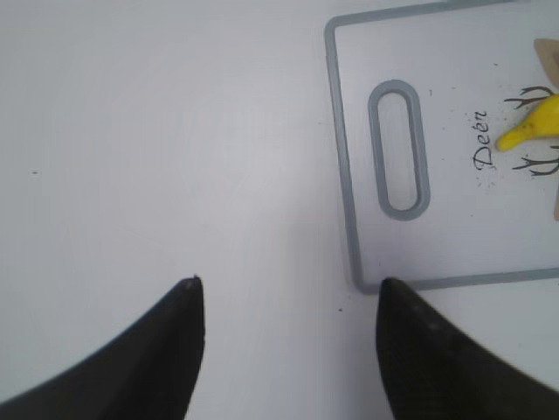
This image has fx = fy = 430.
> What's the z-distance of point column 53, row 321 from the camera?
That's 14.5 inches.
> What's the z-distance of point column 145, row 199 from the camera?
That's 14.1 inches.
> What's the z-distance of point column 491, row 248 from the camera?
That's 13.4 inches.
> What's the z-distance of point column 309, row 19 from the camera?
That's 13.6 inches.
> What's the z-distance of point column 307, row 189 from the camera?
That's 13.8 inches.
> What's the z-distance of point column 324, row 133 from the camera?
That's 13.7 inches.
